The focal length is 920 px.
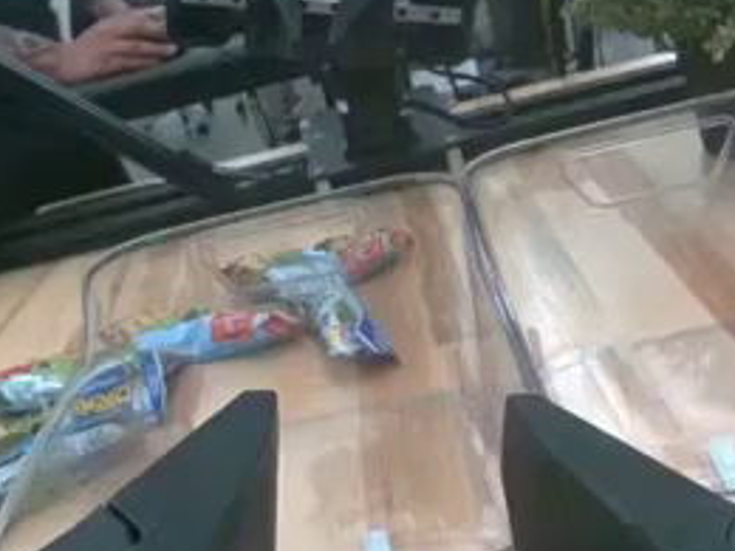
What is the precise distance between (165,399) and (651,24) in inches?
14.63

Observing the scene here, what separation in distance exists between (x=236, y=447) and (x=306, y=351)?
1.373 ft

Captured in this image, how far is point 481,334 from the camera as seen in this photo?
0.479 m

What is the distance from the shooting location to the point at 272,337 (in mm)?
525

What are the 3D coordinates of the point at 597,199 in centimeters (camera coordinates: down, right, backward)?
(-4.9, 14.7, -60.1)

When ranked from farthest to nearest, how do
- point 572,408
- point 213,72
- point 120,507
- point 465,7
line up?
1. point 213,72
2. point 465,7
3. point 572,408
4. point 120,507

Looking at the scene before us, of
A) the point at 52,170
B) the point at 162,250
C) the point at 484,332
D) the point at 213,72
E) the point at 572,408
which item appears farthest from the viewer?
the point at 213,72

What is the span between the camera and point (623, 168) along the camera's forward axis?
602mm

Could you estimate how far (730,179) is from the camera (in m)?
0.587

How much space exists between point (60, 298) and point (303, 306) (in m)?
0.215

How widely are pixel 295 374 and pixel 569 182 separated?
0.234m

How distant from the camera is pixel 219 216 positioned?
75.0 centimetres

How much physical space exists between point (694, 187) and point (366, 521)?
0.340 metres

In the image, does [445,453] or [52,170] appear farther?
[52,170]

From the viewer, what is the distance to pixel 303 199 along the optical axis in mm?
713

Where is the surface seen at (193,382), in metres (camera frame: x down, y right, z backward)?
(0.059, -0.096, -0.500)

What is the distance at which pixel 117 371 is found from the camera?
0.521 metres

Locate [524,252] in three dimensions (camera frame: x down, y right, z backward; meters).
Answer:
(-0.014, 0.093, -0.559)

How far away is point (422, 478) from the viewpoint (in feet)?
1.261

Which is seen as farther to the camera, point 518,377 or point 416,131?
point 416,131

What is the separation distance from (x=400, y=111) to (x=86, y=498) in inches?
17.02

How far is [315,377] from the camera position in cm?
47.6

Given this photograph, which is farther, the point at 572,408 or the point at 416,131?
the point at 416,131
